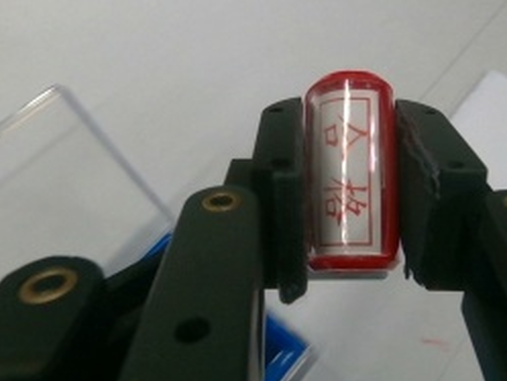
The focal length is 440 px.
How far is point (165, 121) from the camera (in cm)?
25.4
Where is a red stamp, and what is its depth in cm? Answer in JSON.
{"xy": [349, 180], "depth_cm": 10.1}
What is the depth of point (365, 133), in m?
0.103
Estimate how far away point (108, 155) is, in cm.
24.3
